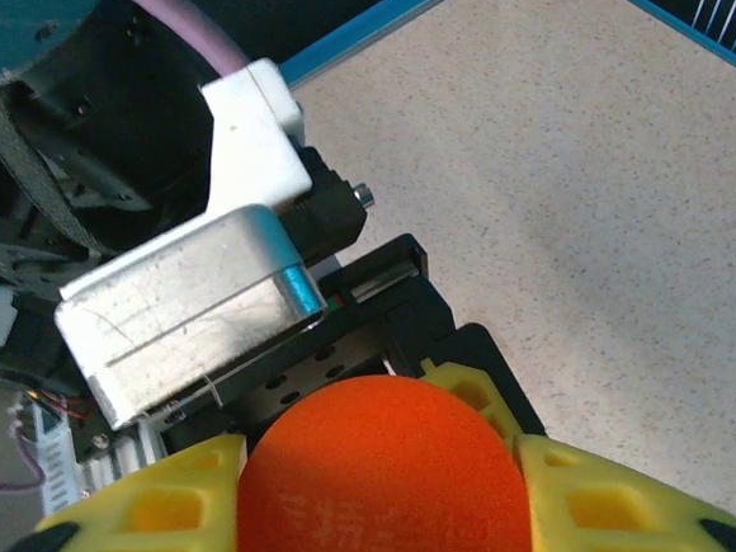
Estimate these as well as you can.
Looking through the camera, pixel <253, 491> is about 0.073 meters away.
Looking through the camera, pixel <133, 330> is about 0.085 meters away.
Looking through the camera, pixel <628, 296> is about 0.437 meters away.
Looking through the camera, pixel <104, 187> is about 0.158 meters away.
